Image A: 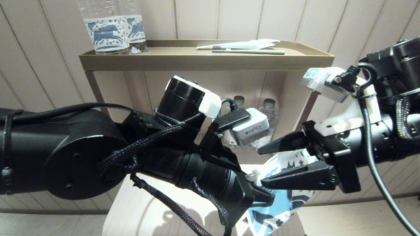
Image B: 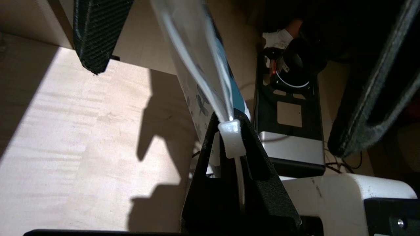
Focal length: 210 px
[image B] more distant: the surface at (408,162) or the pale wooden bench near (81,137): The surface at (408,162)
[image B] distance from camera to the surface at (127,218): 24 cm
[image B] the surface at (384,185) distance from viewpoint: 18 cm
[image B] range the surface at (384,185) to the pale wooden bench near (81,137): 32 cm
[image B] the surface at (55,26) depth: 26 cm
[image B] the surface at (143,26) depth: 119 cm
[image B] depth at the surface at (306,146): 44 cm
